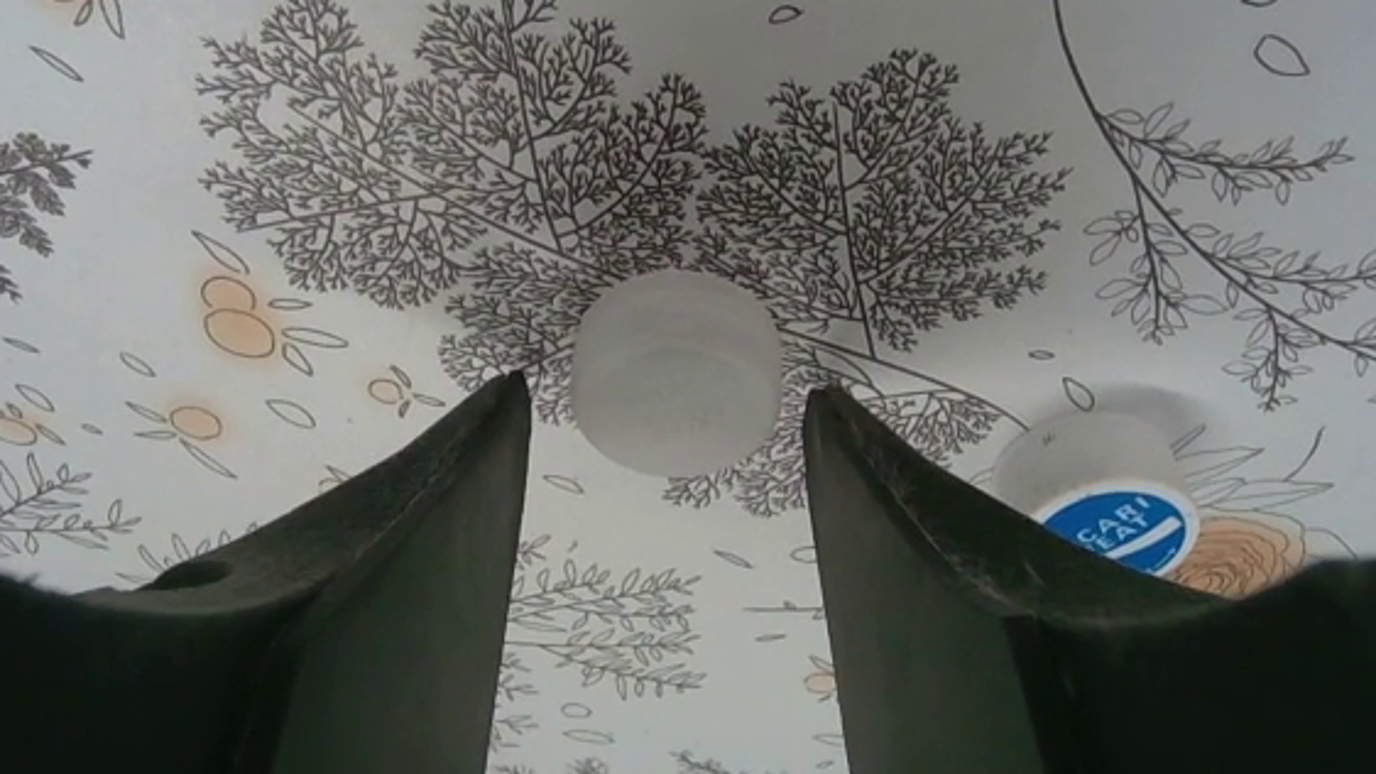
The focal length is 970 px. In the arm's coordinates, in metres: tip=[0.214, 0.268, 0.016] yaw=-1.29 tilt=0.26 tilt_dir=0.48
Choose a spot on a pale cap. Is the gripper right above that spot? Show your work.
Pale cap: at (674, 368)
Going straight down, the gripper lands at: (664, 399)
Error right in the image ≈ 0.001 m
Error up in the image ≈ 0.012 m
Image right, in the arm's axes = (cos(yaw), sin(yaw)) = (cos(-1.29), sin(-1.29)) = (0.277, -0.961)
Image up, in the arm's axes = (-sin(yaw), cos(yaw)) = (0.961, 0.277)
Move = error right · image right + error up · image up = 0.001 · (0.277, -0.961) + 0.012 · (0.961, 0.277) = (0.012, 0.002) m
Target = tip + move = (0.214, 0.268) + (0.012, 0.002) = (0.226, 0.270) m
Distance to move = √(0.012² + 0.002²) = 0.012 m
Lined up (within 0.02 m)? 0.012 < 0.02, so yes
